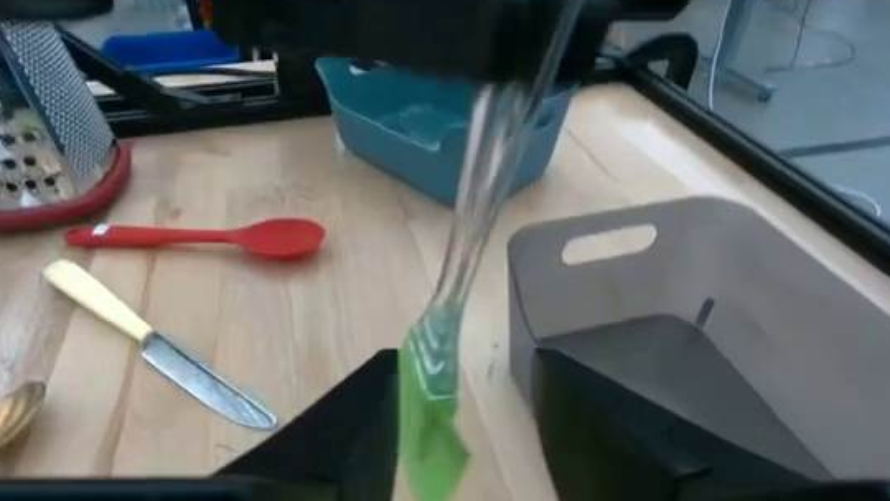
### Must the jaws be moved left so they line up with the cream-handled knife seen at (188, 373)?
Yes

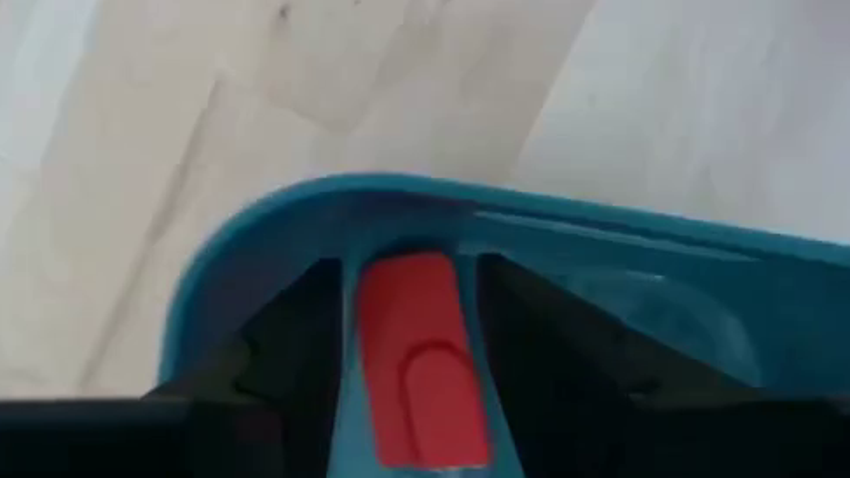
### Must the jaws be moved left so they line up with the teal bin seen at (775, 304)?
No

